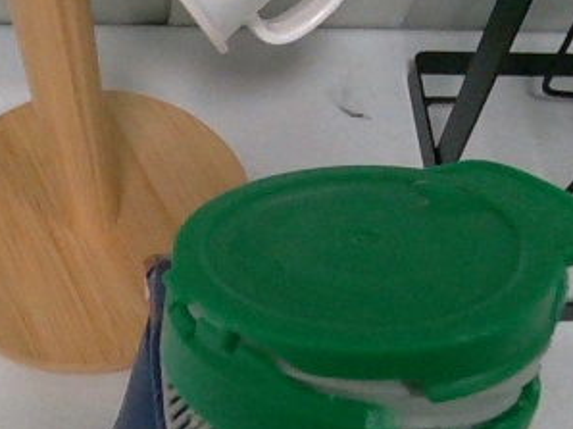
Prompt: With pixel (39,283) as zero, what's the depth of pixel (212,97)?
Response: About 77mm

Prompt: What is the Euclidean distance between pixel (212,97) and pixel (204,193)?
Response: About 63mm

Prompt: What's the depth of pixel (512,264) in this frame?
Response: About 74mm

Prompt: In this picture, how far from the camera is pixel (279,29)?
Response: About 245mm

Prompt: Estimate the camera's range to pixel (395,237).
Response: About 78mm

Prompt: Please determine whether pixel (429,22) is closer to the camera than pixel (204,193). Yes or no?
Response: No

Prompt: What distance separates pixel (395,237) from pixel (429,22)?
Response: About 321mm

